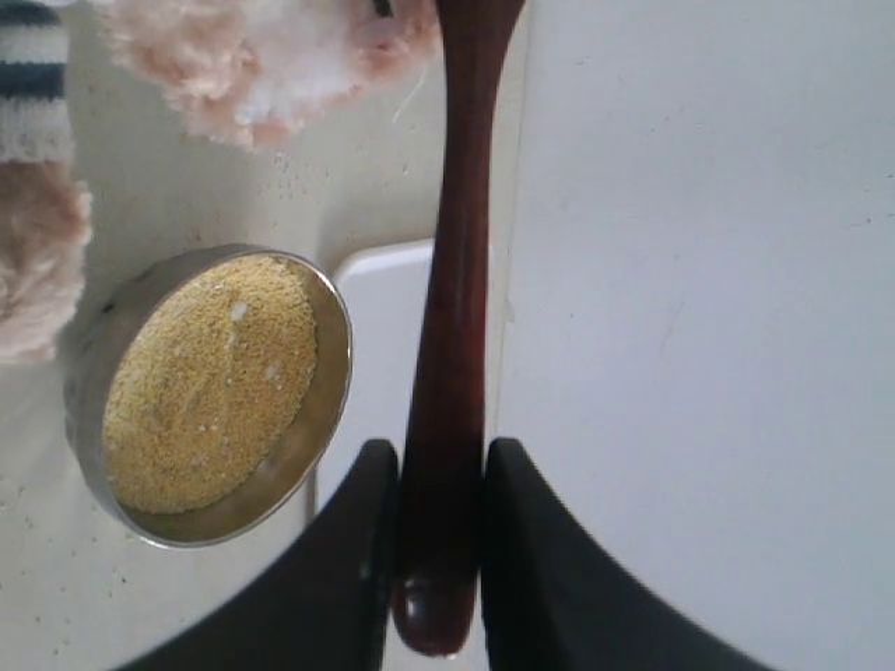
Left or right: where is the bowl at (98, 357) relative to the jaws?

Left.

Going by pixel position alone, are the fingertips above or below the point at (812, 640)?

Above.

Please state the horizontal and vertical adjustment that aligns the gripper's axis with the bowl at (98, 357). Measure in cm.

12.8 cm to the left and 3.7 cm down.

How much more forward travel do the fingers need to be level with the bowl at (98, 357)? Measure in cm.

13.7 cm.

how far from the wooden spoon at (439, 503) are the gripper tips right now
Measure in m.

0.015 m.

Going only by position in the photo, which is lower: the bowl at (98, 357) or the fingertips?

The fingertips.

